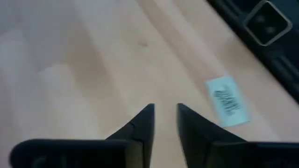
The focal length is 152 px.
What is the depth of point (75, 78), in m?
0.223
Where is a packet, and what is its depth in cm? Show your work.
Position in the image: (227, 101)
Edge pixels: (218, 77), (236, 124)
Apparent size = sqrt((236 - 218)**2 + (124 - 77)**2) = 50 px
Actual size ~ 6.3 cm
Depth = focal length * actual size / apparent size = 152 * 6.3 / 50 = 19.2 cm
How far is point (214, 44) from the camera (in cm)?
21.9
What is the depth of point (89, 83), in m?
0.218
